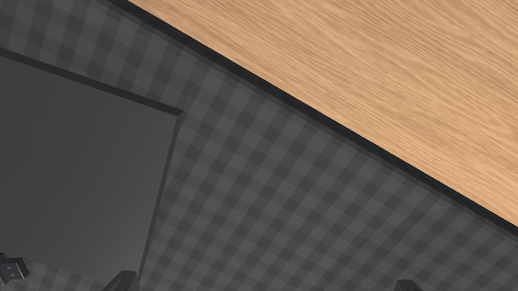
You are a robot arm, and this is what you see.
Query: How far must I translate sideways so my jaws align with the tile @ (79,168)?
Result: left 86 mm
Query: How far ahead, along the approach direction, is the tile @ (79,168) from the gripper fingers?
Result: 51 mm
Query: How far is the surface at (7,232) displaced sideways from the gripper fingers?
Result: left 133 mm
